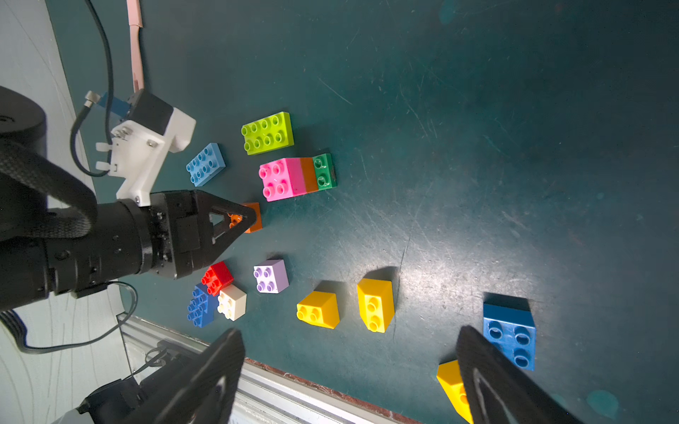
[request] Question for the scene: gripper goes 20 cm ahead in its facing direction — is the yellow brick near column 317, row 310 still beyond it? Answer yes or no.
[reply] No.
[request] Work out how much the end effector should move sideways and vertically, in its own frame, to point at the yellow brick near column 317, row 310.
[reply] 2.8 cm to the left, 10.4 cm down.
